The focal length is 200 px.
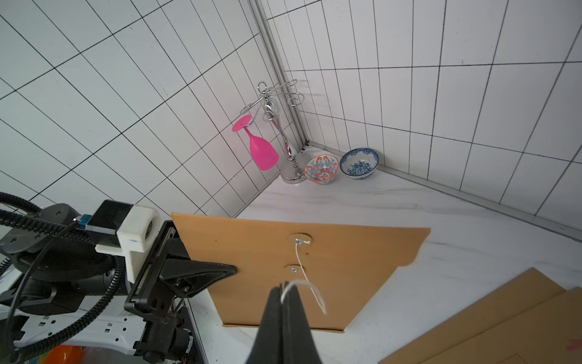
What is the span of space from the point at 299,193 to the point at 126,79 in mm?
592

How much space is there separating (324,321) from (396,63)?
1.706 ft

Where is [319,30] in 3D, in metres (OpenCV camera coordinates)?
(0.099, -0.383, 0.552)

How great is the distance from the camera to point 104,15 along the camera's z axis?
1.545 feet

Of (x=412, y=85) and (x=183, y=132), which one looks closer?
(x=412, y=85)

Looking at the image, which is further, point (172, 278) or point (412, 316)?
point (412, 316)

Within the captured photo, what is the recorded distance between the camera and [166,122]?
0.618 meters

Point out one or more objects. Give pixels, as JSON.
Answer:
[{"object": "white string", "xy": [302, 267]}]

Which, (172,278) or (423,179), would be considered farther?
(423,179)

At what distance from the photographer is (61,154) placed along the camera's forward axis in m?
0.501

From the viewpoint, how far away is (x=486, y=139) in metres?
0.407

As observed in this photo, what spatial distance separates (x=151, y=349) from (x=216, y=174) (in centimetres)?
49.7

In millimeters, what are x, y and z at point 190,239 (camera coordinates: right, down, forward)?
(-94, 55, 207)

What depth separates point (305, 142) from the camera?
3.161 ft

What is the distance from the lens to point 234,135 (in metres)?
0.768

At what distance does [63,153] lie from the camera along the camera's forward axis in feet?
1.651

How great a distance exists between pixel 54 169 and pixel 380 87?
2.754 feet

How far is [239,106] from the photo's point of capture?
29.27 inches
